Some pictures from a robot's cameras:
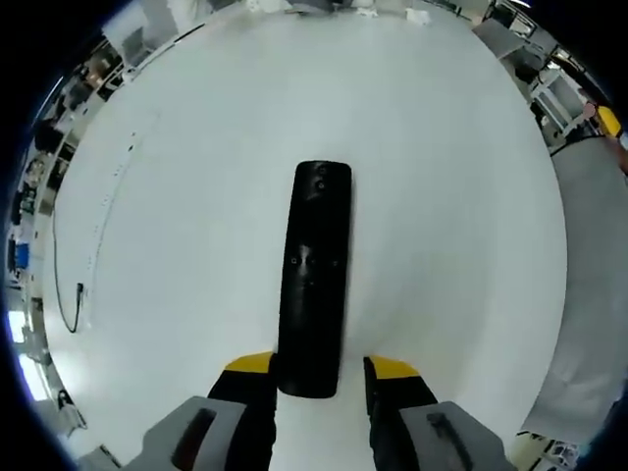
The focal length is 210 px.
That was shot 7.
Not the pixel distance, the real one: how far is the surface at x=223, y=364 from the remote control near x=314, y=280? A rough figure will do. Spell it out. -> Ninety-six millimetres.
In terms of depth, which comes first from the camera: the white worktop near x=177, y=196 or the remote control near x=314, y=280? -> The remote control.
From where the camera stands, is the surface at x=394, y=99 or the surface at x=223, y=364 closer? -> The surface at x=223, y=364.
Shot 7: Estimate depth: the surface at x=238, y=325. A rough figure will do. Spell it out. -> One hundred twenty-five millimetres.
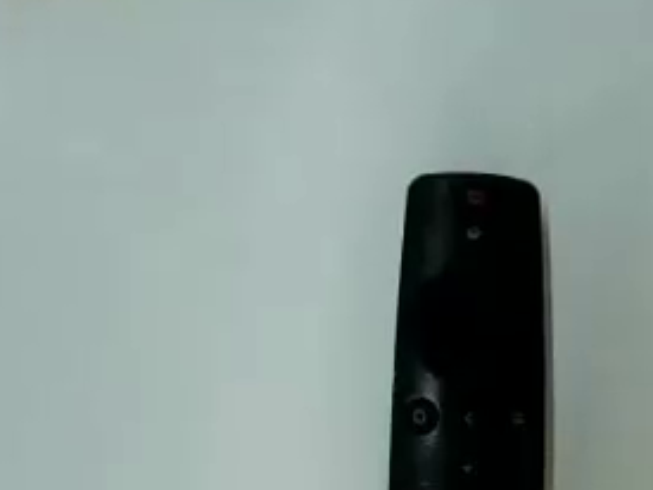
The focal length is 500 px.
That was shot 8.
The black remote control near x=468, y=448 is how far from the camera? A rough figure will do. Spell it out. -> Ninety-nine millimetres.
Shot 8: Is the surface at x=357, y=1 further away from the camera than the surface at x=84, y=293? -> Yep.
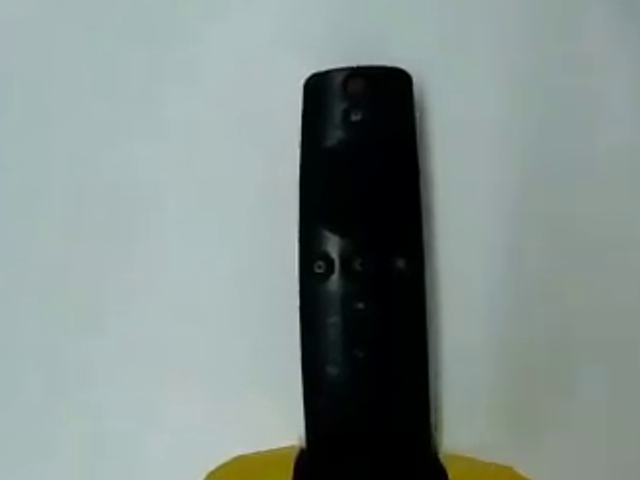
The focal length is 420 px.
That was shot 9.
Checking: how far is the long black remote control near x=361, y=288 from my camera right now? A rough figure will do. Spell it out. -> One hundred thirteen millimetres.
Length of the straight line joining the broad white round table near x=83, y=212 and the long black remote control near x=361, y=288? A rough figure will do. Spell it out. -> One hundred twenty-three millimetres.
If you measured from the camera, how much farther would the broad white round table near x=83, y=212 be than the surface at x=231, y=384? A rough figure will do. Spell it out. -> Twenty-four millimetres.
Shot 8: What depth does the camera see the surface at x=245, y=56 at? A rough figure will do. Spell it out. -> One hundred ninety-five millimetres.
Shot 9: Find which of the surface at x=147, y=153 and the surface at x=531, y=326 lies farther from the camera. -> The surface at x=147, y=153.
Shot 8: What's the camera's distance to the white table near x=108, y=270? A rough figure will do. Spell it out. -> One hundred sixty-eight millimetres.
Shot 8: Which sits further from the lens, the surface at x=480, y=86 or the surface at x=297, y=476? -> The surface at x=480, y=86.
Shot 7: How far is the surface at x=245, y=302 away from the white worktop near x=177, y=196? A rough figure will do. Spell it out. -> One hundred eleven millimetres.
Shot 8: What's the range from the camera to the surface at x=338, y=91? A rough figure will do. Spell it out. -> One hundred seventy-four millimetres.
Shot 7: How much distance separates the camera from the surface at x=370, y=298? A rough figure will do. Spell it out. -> One hundred twenty-six millimetres.
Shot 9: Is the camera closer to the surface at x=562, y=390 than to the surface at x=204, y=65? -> Yep.
